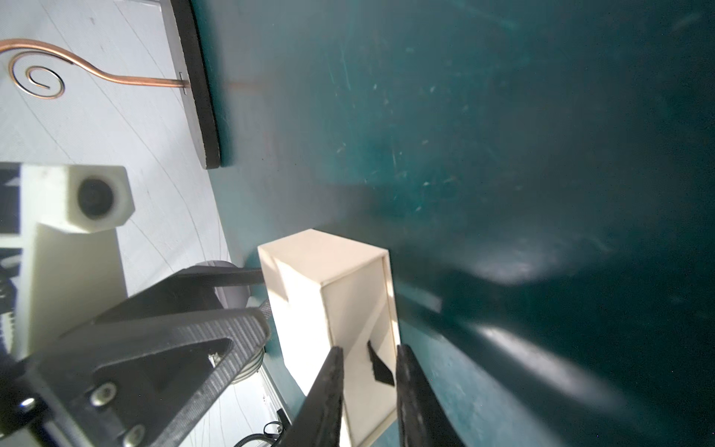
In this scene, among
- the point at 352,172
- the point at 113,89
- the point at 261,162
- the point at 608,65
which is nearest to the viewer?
the point at 608,65

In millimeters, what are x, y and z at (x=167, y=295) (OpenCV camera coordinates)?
(-121, 45, 157)

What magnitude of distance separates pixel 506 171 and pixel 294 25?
0.131 m

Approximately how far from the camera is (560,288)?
6.4 cm

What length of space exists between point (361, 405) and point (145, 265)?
62.7 centimetres

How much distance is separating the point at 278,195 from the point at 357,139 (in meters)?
0.119

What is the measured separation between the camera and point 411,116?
89 millimetres

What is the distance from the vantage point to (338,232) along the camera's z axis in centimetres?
14.6

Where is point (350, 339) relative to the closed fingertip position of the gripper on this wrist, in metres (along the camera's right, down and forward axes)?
(-0.005, -0.005, 0.007)

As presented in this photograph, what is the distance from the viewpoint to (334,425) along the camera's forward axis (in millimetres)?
78

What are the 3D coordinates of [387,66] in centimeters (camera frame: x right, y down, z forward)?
(1.0, -5.2, 9.2)

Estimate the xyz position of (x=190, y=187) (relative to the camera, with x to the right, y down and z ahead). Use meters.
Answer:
(-0.373, -0.066, 0.548)

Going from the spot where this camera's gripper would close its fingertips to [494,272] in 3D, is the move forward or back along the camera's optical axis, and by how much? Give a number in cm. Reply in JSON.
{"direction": "back", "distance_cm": 1.8}

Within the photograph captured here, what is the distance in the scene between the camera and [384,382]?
115 millimetres

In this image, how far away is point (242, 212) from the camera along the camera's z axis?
1.105 feet

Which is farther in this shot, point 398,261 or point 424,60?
point 398,261

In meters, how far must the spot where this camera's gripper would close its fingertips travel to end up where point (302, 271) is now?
0.041

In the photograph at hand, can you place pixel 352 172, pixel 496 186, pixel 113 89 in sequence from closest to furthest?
1. pixel 496 186
2. pixel 352 172
3. pixel 113 89

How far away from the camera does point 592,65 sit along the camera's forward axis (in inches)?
2.01

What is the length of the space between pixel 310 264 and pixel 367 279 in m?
0.027

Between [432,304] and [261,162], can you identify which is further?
[261,162]

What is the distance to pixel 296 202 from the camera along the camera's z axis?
0.605 feet

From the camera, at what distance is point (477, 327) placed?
8.7 cm

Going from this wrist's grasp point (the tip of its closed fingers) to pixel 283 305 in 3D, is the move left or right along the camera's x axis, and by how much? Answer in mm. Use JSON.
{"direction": "left", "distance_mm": 42}

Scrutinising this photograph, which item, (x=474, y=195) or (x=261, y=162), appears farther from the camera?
(x=261, y=162)

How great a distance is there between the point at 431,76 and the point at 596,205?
0.055 meters

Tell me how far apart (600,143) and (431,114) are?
4.4 centimetres
